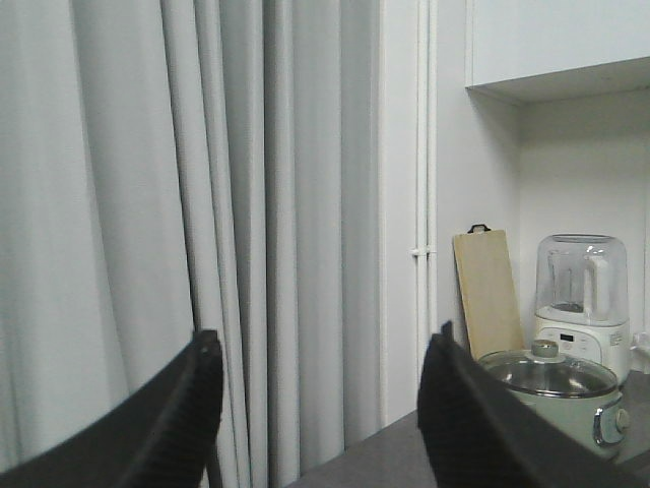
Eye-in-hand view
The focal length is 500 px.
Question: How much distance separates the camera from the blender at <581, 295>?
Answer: 1.242m.

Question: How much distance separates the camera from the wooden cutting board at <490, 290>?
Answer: 1.309m.

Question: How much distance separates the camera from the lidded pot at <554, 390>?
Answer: 0.907m.

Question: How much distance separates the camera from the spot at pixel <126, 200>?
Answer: 0.613m.

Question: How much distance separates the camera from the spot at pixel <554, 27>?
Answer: 1.122m.

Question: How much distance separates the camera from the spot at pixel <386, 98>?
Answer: 1.018m.

